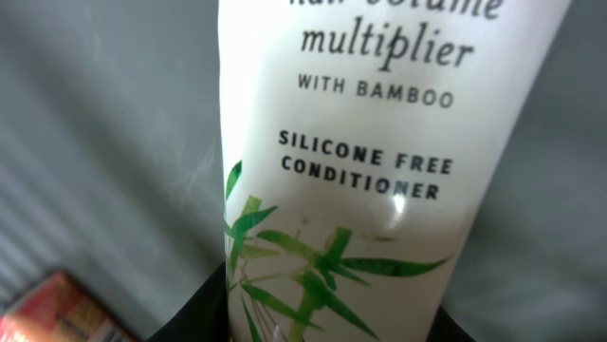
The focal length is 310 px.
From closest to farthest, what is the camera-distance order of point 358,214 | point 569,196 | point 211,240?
point 358,214 < point 569,196 < point 211,240

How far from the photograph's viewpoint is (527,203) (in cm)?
8.8

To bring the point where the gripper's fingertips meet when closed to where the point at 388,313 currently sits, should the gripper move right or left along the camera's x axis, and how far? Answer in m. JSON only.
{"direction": "right", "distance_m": 0.016}

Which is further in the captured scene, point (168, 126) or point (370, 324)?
point (168, 126)

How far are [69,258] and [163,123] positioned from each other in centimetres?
7.4

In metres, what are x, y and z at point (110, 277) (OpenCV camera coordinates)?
(-0.077, 0.042, 0.121)

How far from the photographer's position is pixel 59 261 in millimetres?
121

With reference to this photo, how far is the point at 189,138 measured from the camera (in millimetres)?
94

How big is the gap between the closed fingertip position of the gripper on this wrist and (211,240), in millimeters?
35

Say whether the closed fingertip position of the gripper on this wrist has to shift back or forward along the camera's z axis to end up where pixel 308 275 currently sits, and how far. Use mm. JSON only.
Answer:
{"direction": "back", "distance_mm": 37}

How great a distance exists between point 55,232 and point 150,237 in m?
0.039

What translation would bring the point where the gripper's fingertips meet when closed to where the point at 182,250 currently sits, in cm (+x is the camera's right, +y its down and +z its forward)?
(-4.3, -0.5, 1.6)

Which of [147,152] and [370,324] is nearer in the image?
[370,324]

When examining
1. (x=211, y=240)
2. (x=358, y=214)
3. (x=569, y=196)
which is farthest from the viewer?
(x=211, y=240)

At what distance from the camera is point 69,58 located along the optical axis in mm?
88

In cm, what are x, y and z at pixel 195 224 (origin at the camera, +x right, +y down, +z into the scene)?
(-3.7, 1.8, 10.6)

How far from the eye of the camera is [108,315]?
12.8 centimetres

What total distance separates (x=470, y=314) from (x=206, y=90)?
0.113 meters

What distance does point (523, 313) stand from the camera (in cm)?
10.2

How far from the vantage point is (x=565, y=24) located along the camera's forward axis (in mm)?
70

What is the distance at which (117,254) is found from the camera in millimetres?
115

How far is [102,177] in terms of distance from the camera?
0.337ft

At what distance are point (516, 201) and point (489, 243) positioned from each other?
0.016 metres

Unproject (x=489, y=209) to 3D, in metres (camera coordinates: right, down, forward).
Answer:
(0.055, 0.011, 0.091)

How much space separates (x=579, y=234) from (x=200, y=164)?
11.5 centimetres

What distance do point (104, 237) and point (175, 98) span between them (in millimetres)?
63

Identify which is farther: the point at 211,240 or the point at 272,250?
the point at 211,240
